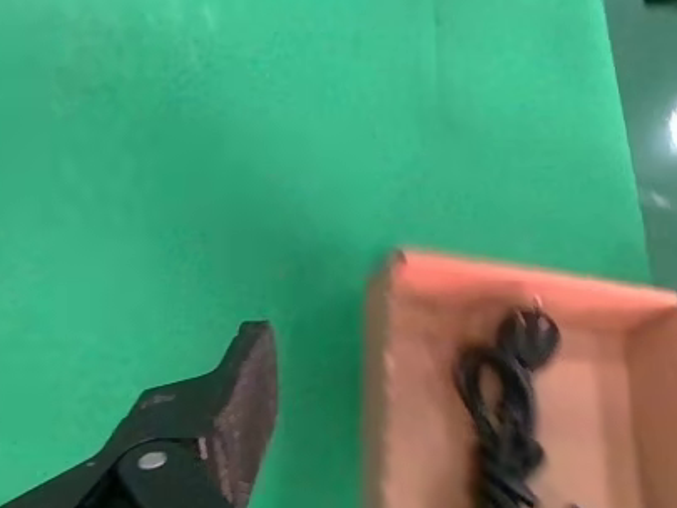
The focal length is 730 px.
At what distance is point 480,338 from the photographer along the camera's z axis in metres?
0.402

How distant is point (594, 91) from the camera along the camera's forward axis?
20.62 inches

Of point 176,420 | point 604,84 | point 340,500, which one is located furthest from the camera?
point 604,84

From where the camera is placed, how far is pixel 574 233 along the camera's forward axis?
462 mm

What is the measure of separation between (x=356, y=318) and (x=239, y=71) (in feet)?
0.524

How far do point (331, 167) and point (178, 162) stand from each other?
3.31 inches

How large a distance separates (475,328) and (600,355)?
82mm

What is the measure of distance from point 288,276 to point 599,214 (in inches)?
8.70

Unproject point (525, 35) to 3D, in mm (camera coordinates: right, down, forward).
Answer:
(136, -157, 526)

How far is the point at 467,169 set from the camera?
18.00 inches

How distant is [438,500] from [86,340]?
0.184 metres

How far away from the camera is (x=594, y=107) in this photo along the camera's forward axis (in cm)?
51.7

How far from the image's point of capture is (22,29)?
40.9 centimetres

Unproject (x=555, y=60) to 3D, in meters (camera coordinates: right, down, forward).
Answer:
(0.159, -0.140, 0.525)

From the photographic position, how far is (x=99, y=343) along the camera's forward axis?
350mm

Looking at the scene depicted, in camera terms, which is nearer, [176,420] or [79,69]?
[176,420]

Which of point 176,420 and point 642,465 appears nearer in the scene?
point 176,420

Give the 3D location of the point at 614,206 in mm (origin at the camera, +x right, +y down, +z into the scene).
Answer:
(189, -33, 483)

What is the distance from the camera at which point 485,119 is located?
0.481 metres

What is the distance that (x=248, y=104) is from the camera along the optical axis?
430 mm

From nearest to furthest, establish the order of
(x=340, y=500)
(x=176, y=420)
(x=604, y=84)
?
1. (x=176, y=420)
2. (x=340, y=500)
3. (x=604, y=84)

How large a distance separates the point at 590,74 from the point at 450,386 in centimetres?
28.1

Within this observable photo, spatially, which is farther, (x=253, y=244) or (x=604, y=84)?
(x=604, y=84)
